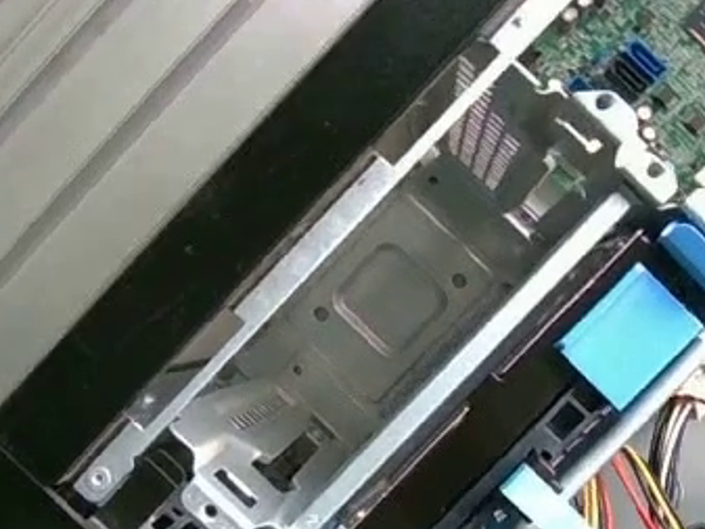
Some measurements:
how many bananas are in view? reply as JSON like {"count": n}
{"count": 0}
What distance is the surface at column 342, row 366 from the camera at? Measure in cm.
Approximately 33.8 cm.
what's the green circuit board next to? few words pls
the metal bay's upper right end
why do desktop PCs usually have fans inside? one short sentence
They move air through the case to carry heat away from the components.
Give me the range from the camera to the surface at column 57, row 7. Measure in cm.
Roughly 36.2 cm.
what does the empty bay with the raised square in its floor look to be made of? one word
metal
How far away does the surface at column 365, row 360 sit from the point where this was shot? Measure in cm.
Its depth is about 33.7 cm.
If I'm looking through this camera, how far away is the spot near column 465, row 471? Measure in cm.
The camera is 18.4 cm from the spot near column 465, row 471.
